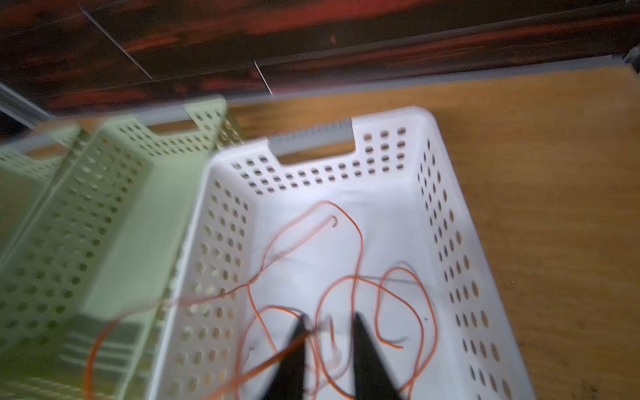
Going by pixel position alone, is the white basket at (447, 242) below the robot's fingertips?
No.
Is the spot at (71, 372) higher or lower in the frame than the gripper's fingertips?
The spot at (71, 372) is lower in the frame.
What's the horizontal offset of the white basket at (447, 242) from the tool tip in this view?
It's 9.2 centimeters right.
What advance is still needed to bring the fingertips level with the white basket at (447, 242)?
That'd be 7.2 centimeters.
